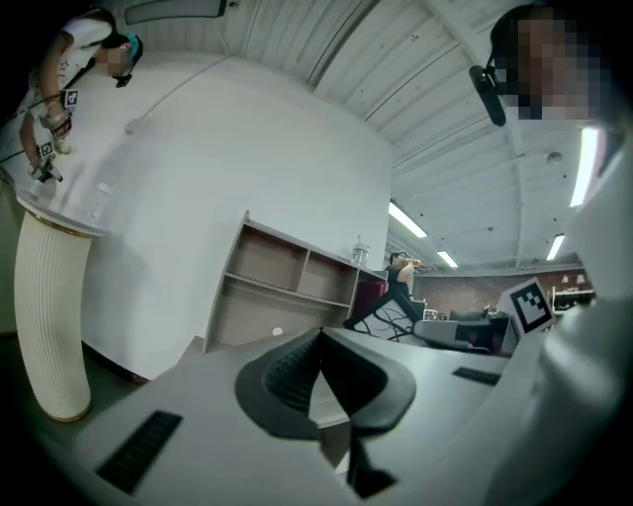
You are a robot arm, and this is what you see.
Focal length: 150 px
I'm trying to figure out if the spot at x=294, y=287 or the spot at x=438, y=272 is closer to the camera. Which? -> The spot at x=294, y=287
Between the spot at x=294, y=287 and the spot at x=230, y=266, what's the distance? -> Approximately 0.305 m
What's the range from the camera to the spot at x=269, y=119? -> Approximately 0.832 m
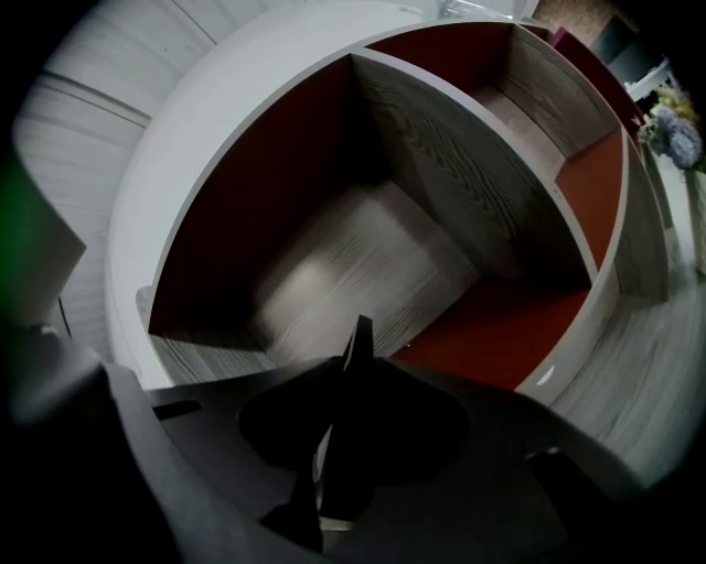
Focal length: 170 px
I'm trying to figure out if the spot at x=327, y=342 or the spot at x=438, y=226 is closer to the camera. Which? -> The spot at x=438, y=226
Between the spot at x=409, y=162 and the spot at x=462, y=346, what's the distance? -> Approximately 0.169 m
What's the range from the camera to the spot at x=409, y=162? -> Approximately 0.133 m
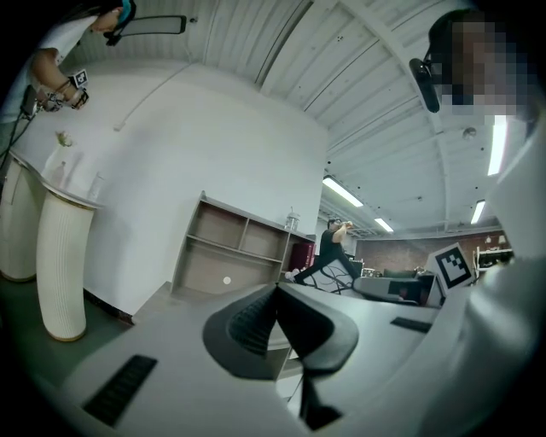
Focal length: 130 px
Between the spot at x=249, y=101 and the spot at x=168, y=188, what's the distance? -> Approximately 1.246 m
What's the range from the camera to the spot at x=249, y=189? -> Approximately 0.975 m
